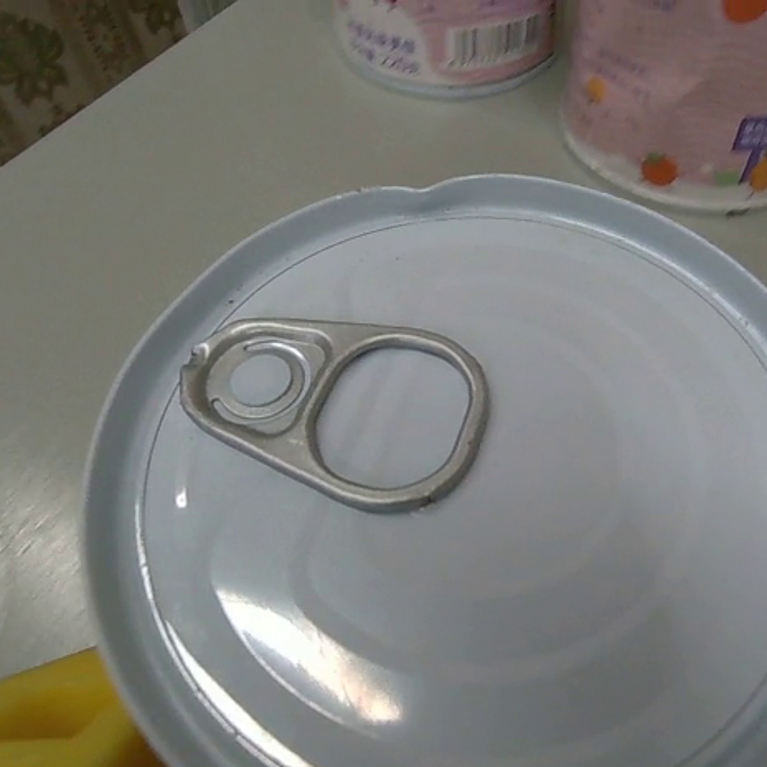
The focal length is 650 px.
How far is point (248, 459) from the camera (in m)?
0.06
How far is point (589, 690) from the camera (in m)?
0.05
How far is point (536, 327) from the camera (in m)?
0.07
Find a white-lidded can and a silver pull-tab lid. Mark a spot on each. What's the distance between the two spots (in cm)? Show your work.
White-lidded can: at (434, 48), depth ≈ 18.0 cm
Silver pull-tab lid: at (276, 432), depth ≈ 6.0 cm
Gap in the image plane ≈ 10.1 cm
Depth gap = 18.0 − 6.0 = 12.0 cm
Distance = √(gap in the image plane² + depth gap²) = √(10.1² + 12.0²) = 15.7 cm
